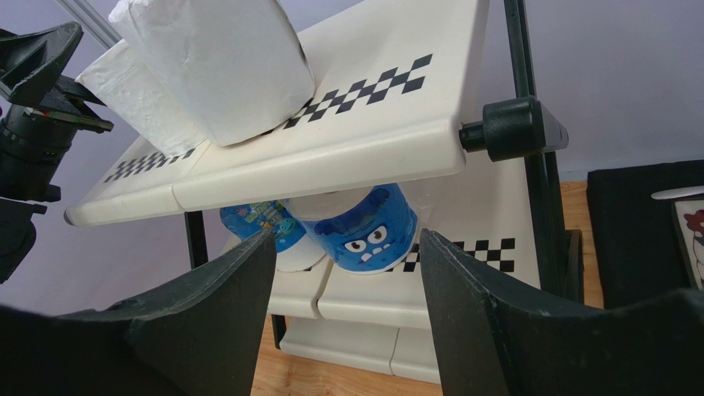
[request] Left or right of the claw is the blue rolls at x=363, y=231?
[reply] right
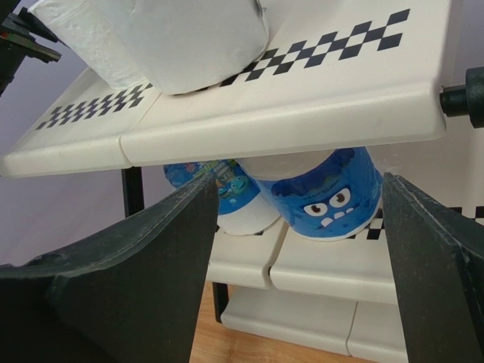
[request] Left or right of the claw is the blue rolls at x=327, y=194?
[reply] right
